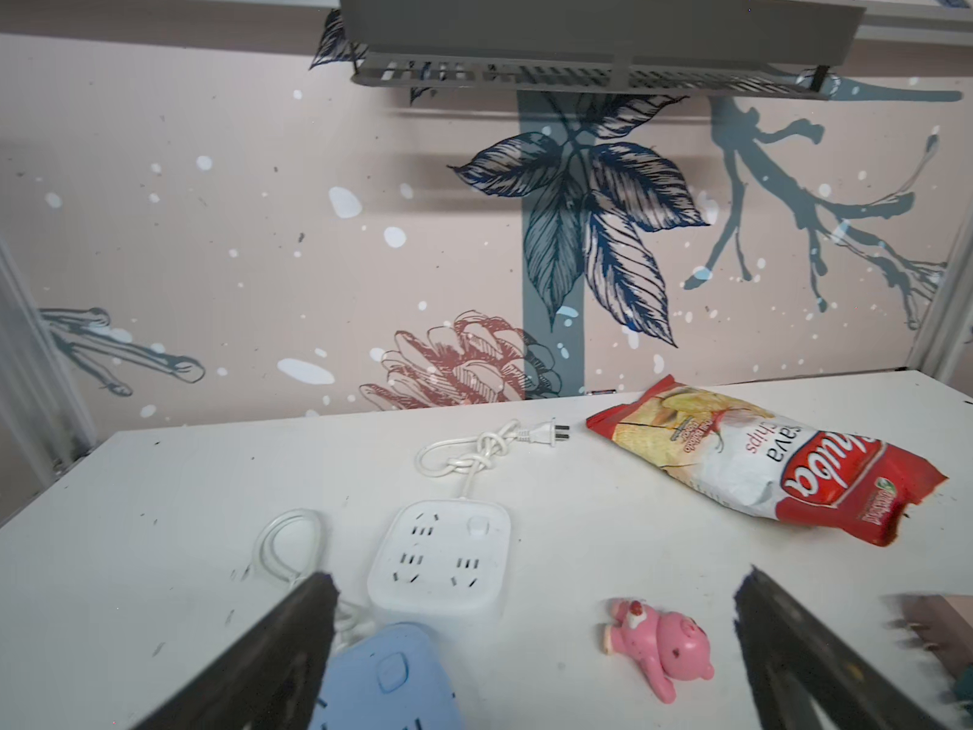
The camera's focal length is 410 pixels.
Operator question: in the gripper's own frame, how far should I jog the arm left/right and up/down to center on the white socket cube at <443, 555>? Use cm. 6.5 cm left, 17.5 cm down
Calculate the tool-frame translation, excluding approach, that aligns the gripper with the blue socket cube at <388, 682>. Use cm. 8.0 cm left, 17.0 cm down
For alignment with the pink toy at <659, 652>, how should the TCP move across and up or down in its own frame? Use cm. 8.1 cm right, 18.3 cm down
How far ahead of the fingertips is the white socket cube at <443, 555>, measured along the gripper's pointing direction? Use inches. 6.0 in
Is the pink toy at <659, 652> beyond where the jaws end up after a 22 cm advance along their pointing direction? no
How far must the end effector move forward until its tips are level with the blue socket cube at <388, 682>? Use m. 0.069 m
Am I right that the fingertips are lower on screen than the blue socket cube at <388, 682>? no
